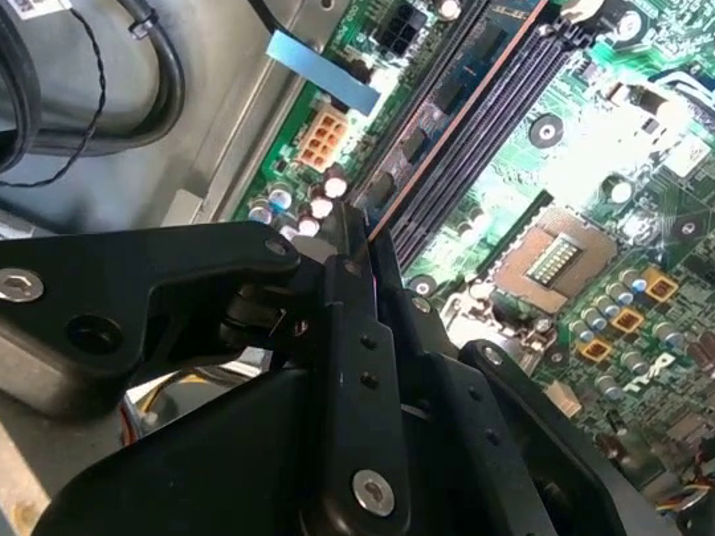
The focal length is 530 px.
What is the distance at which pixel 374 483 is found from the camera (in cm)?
6.5

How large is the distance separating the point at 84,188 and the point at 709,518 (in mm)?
275

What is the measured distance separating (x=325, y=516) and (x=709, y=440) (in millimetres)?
254

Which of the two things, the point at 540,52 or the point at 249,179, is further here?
the point at 249,179

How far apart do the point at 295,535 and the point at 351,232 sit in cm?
9.1

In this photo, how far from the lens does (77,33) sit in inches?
6.63

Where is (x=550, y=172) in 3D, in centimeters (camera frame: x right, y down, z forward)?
(7.0, -3.5, 19.1)

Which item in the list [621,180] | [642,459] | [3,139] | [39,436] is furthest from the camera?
[642,459]

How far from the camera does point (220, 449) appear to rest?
0.223 feet

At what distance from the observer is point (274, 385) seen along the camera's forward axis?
3.28 inches

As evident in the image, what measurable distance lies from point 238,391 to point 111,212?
0.493 feet

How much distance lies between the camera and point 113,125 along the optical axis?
0.605 feet

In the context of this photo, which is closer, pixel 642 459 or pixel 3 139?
pixel 3 139

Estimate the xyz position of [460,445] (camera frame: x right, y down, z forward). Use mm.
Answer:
(16, 27, 81)

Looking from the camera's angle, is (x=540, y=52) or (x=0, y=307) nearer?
(x=0, y=307)

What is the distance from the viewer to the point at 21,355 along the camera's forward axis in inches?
2.40

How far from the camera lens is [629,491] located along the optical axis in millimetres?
91

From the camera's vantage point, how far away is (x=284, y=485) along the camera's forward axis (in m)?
0.07

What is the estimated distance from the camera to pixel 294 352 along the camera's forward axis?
0.11 m

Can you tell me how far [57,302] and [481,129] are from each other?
0.14 metres

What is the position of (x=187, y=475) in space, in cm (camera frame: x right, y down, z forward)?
(-2.0, 2.5, 6.2)

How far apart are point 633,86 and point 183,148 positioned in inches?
6.26

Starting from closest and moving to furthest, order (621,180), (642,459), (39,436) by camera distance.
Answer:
(39,436) → (621,180) → (642,459)
